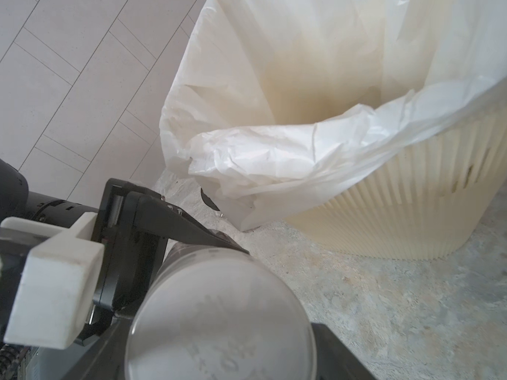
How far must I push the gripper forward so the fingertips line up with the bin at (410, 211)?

9.6 centimetres

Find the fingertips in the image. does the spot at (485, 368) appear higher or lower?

lower

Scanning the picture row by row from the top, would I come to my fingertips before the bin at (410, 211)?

no

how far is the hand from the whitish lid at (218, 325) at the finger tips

1.8 centimetres

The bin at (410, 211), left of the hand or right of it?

right

